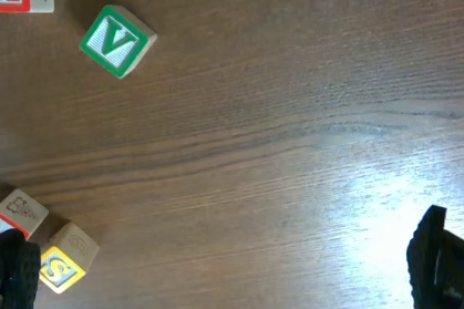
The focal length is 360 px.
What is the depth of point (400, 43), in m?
0.228
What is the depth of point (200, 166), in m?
0.257
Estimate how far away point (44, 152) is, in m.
0.258
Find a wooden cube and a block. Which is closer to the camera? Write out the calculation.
Wooden cube: at (69, 255), depth ≈ 24.8 cm
Block: at (117, 40), depth ≈ 20.2 cm
Comparison: 20.2 < 24.8
Closer to the camera: block
